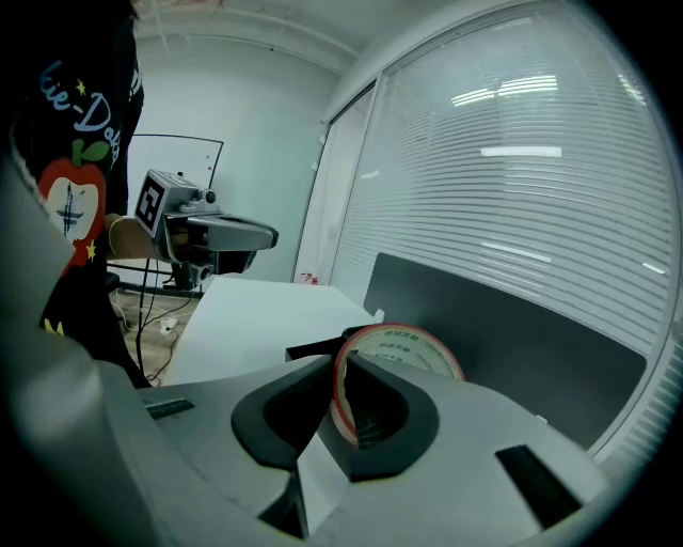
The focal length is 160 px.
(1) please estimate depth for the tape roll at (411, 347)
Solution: 12.2 centimetres
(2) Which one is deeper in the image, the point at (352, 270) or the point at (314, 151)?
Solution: The point at (314, 151)
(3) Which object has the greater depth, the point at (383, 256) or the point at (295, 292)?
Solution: The point at (295, 292)
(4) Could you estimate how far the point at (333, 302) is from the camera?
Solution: 66.9 centimetres
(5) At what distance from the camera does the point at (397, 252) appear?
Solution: 58.2 centimetres
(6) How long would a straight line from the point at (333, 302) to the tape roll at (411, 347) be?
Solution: 55.8 centimetres
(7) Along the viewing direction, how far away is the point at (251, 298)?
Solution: 51.3 centimetres
